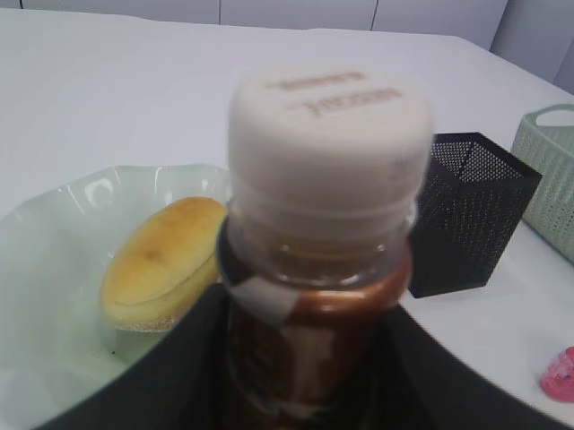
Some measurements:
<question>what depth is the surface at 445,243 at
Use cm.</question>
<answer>32.4 centimetres</answer>
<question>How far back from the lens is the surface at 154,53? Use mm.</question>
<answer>734 millimetres</answer>
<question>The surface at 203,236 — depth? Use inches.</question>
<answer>11.3 inches</answer>
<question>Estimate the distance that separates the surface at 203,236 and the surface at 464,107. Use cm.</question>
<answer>57.8 centimetres</answer>
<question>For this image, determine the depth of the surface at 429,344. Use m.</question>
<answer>0.087 metres</answer>
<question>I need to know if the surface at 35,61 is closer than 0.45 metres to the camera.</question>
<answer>Nope</answer>
